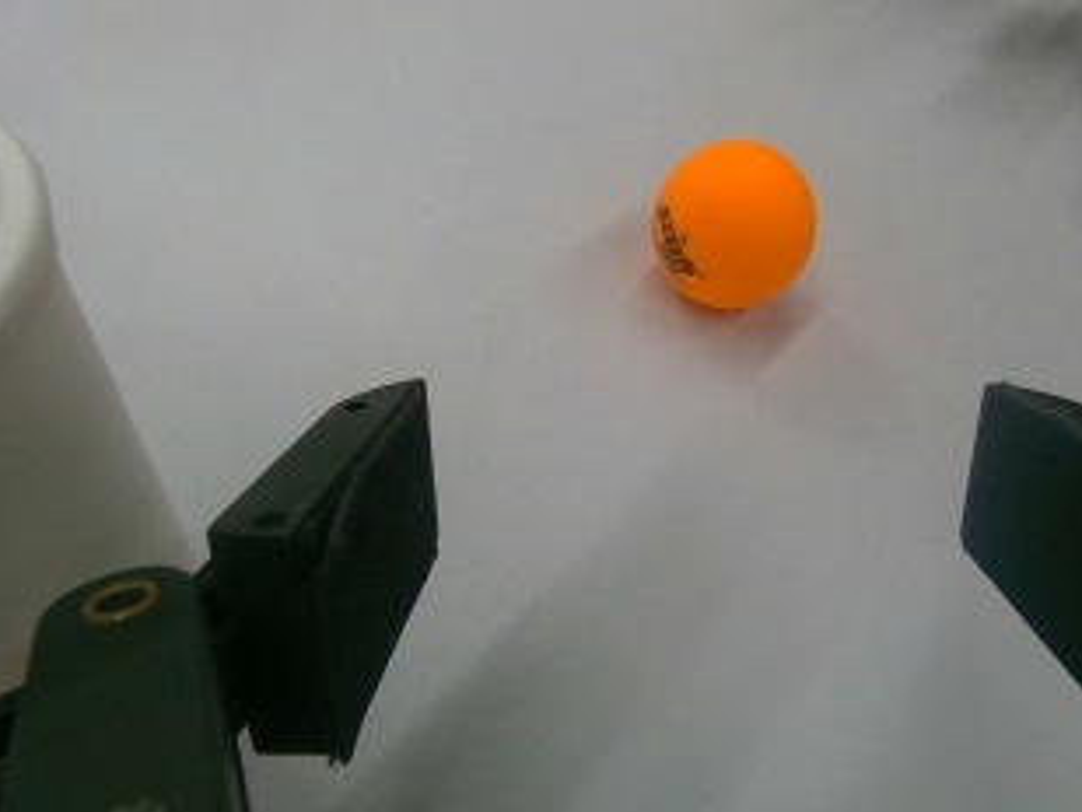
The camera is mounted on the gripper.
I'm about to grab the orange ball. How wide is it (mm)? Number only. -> 38
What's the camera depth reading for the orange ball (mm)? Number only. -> 172
